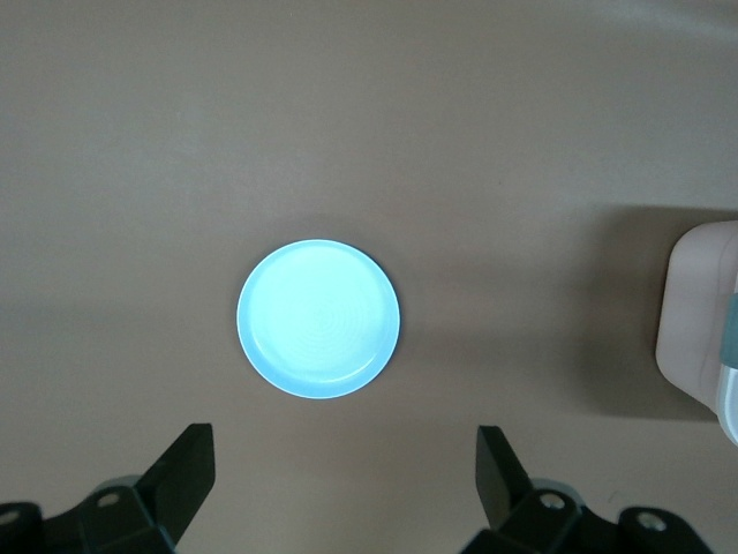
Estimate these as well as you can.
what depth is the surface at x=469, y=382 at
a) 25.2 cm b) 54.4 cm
b
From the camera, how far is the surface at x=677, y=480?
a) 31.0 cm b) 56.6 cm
b
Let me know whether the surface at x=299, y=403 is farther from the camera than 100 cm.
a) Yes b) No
b
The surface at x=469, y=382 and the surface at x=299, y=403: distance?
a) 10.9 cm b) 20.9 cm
b
